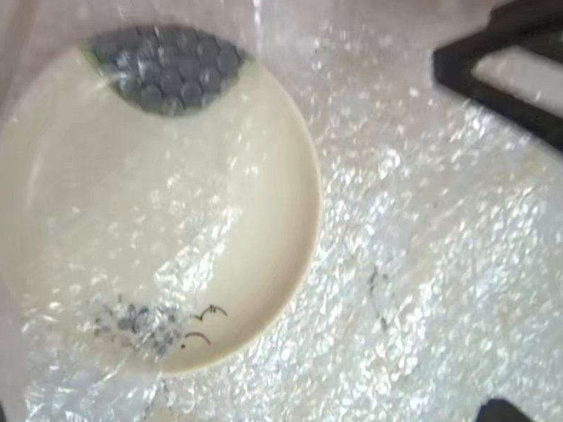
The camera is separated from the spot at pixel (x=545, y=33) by 16.5 cm.
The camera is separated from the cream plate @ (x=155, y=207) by 23.3 cm.
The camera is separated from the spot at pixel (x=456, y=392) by 27.6 cm.
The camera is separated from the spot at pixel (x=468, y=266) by 27.0 cm.
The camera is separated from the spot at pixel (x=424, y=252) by 26.4 cm.
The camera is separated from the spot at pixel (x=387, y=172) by 25.5 cm.
